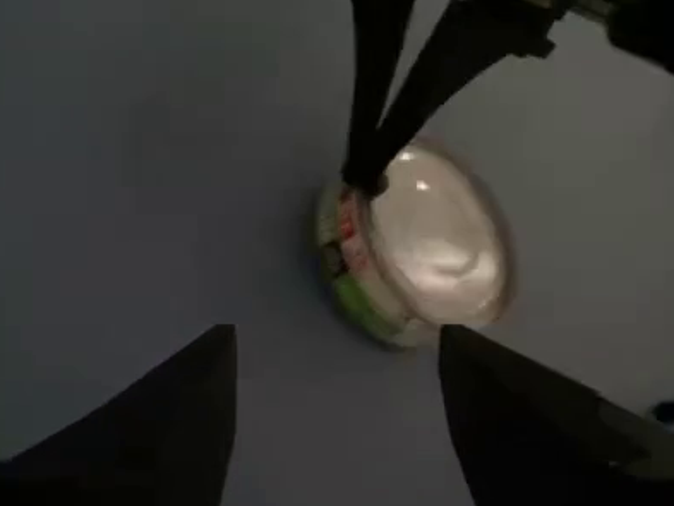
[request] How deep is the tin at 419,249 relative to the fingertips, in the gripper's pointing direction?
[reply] Approximately 11.7 cm
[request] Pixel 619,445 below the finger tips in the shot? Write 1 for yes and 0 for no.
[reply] 1
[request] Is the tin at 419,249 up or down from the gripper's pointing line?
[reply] Down
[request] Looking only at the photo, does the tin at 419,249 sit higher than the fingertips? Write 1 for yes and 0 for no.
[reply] 1
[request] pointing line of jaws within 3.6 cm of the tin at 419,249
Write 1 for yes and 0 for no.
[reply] 0
